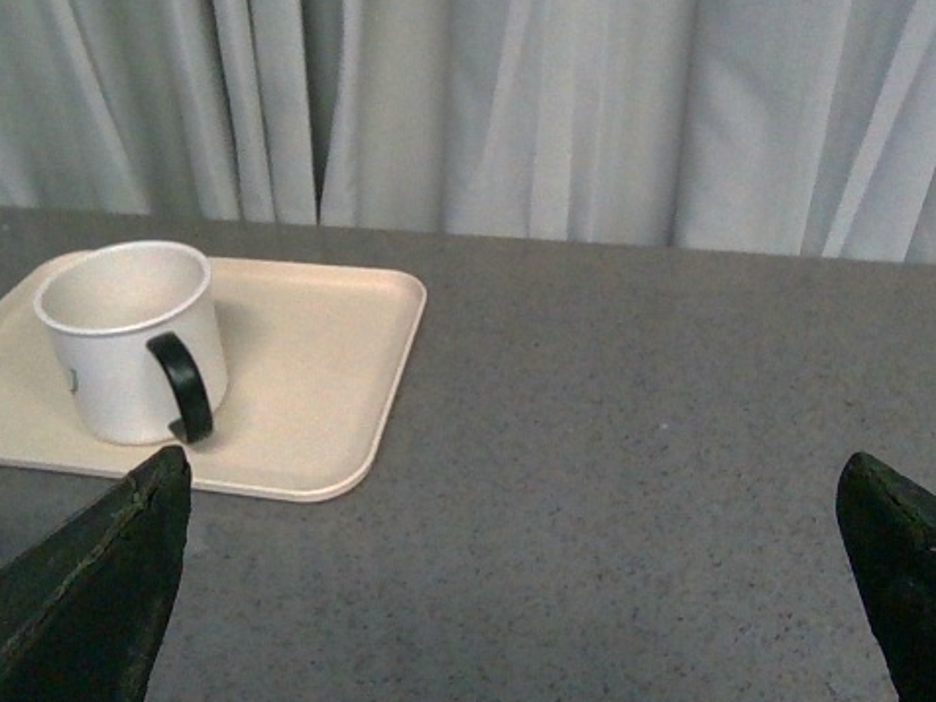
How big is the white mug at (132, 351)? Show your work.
True size ≈ 11.4 cm
Edge pixels: (115, 247), (148, 442)
Apparent size = sqrt((148 - 115)^2 + (442 - 247)^2) = 198 px
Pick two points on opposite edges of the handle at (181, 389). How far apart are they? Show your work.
True size ≈ 6.0 cm
Edge pixels: (166, 333), (196, 441)
Apparent size = sqrt((196 - 166)^2 + (441 - 333)^2) = 112 px
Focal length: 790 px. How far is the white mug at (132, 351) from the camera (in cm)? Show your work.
Distance from the camera = focal length * true size / apparent size = 790 * 11.4 / 198 = 45.5 cm
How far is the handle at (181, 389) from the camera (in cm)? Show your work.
Distance from the camera = focal length * true size / apparent size = 790 * 6.0 / 112 = 42.3 cm
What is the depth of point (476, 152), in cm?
59.6
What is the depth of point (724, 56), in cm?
52.7
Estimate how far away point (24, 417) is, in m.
0.464
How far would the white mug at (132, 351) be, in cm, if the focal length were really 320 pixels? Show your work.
Distance from the camera = focal length * true size / apparent size = 320 * 11.4 / 198 = 18.4 cm
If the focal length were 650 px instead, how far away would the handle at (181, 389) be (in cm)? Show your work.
Distance from the camera = focal length * true size / apparent size = 650 * 6.0 / 112 = 34.8 cm
